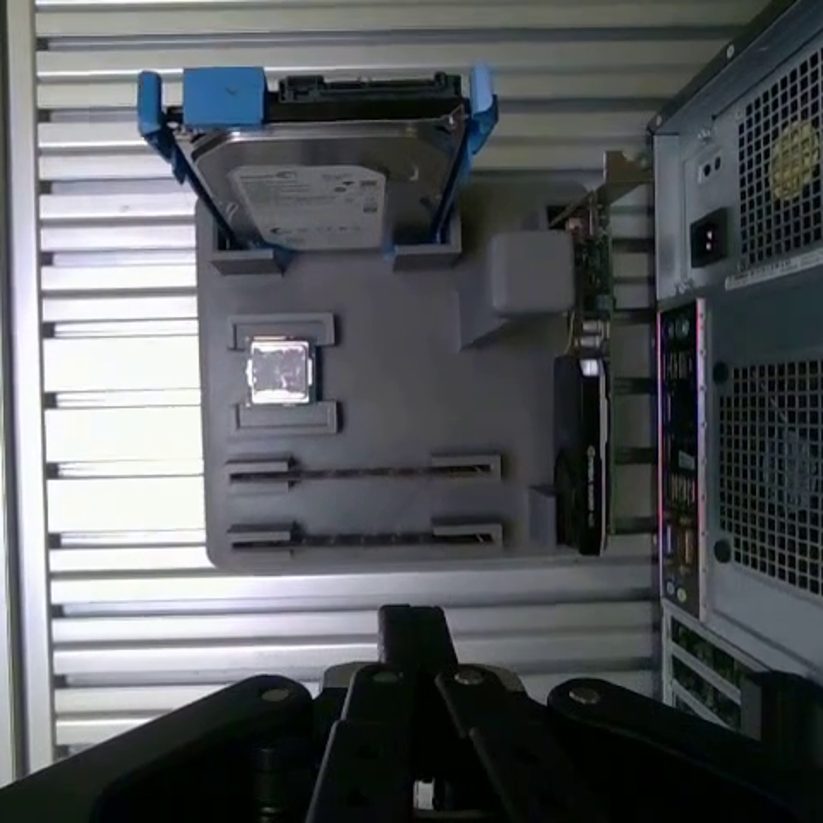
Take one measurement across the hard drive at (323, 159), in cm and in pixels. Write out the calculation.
Real size ≈ 11.0 cm
Edges: (166, 158), (468, 160)
Apparent size = √((468 - 166)² + (160 - 158)²) = 302 px
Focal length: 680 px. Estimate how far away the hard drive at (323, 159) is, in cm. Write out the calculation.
Distance from the camera = focal length × real size / apparent size = 680 × 11.0 / 302 = 24.8 cm
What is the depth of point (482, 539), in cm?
35.2
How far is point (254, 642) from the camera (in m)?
0.379
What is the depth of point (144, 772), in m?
0.086
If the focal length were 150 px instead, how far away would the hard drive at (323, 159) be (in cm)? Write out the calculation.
Distance from the camera = focal length × real size / apparent size = 150 × 11.0 / 302 = 5.5 cm
